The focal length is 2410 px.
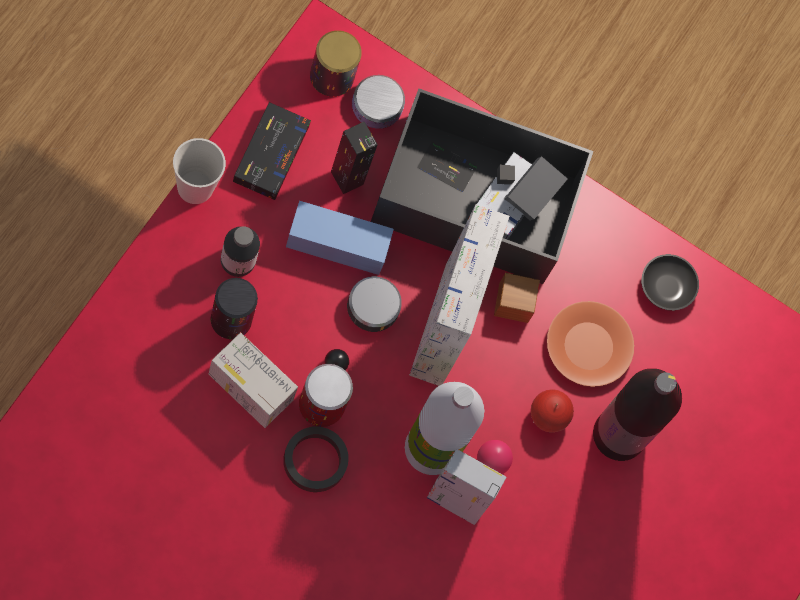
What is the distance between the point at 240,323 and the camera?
147.84 inches

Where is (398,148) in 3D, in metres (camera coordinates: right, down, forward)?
(-0.002, -0.242, 3.846)

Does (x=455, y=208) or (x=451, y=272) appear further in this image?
(x=455, y=208)

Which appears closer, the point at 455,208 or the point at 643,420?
the point at 643,420

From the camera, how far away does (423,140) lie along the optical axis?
156.81 inches

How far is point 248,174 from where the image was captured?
389.5cm

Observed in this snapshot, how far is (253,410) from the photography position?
3772 mm

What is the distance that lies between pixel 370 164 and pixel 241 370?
400mm

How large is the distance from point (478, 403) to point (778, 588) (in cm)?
62.3

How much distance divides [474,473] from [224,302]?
1.547 ft

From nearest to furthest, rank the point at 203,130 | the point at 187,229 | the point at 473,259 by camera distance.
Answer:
the point at 473,259
the point at 187,229
the point at 203,130

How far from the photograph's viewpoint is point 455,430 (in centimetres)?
358.3

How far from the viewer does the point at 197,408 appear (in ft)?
12.449

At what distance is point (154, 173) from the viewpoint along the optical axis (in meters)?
4.695

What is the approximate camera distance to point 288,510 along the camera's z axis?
3.765 metres

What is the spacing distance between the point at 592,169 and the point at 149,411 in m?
1.372

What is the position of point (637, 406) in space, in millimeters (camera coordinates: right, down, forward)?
(358, 161, 3635)
